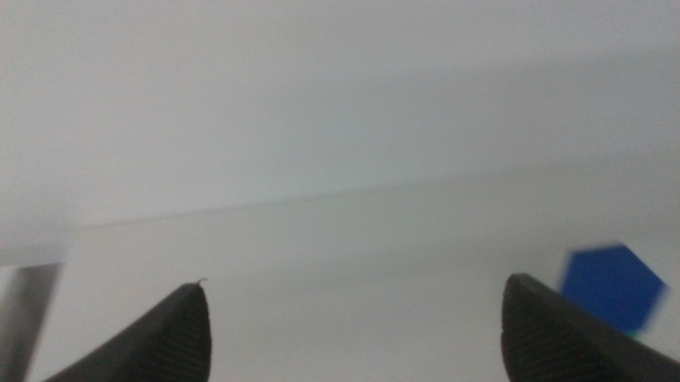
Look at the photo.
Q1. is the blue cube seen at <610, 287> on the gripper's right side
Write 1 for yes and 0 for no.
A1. 1

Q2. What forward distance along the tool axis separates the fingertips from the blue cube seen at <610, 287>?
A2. That'd be 0.208 m.

